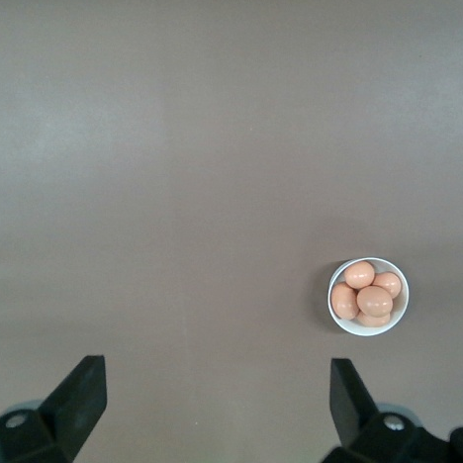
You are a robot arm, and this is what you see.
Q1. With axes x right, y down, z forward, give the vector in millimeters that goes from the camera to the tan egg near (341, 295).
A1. 139, 100, 560

